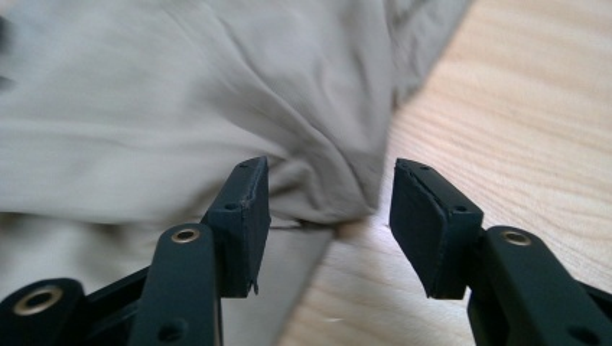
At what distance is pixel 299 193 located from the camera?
0.131 metres

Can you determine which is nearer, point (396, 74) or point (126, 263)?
point (126, 263)

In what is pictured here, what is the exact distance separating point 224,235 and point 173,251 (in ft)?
0.042

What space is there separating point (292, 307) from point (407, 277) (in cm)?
4.7

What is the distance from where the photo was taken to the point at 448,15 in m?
0.188

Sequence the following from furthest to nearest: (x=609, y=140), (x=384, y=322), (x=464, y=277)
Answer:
1. (x=609, y=140)
2. (x=384, y=322)
3. (x=464, y=277)

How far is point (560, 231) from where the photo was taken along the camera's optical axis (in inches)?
5.09

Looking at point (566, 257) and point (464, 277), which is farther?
point (566, 257)

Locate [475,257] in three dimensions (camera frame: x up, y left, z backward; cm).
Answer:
(-2.0, -4.0, -7.3)

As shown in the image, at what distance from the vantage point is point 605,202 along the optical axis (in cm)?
13.4

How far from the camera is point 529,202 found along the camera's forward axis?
5.33 inches

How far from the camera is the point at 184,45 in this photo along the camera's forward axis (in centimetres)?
18.0

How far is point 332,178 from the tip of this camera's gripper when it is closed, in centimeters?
2.2

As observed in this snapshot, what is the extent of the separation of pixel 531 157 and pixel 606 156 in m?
0.033

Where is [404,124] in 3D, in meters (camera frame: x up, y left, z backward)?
(0.025, -0.050, -0.156)

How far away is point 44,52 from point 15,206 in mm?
102

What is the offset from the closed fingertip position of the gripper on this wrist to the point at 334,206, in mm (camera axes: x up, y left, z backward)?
(-6, -3, -20)

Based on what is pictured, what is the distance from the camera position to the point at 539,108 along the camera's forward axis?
0.512 ft

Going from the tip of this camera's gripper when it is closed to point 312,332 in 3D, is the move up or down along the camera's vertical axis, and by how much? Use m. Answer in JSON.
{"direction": "down", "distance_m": 0.051}

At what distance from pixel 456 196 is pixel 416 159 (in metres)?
0.072

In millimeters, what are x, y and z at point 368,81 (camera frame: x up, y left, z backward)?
(49, -34, -164)

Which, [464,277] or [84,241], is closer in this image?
[464,277]

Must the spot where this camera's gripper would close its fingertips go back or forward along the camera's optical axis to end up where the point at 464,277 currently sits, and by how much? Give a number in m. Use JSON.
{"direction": "back", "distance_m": 0.035}

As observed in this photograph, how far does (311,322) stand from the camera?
0.390 feet

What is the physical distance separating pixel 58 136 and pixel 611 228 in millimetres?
258

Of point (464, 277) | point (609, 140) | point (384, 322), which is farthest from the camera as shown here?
point (609, 140)

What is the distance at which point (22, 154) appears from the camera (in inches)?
5.96
